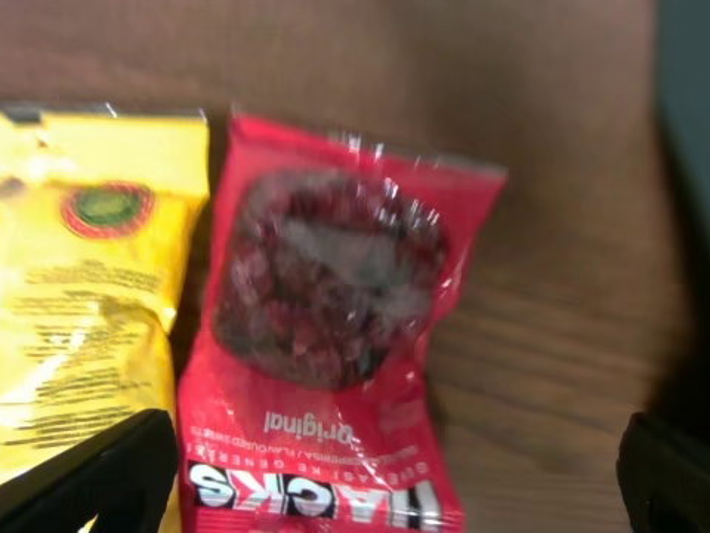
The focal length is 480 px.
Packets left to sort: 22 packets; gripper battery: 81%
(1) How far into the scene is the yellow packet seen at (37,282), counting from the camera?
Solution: roughly 16.2 cm
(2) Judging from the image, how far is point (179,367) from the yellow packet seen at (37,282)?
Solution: roughly 5.7 cm
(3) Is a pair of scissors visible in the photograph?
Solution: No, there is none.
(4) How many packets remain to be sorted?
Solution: 22 packets
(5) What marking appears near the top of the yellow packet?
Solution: A green oval with a red border
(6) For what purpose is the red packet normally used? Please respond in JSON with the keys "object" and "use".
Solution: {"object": "red packet", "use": "holding flavoured sweets"}
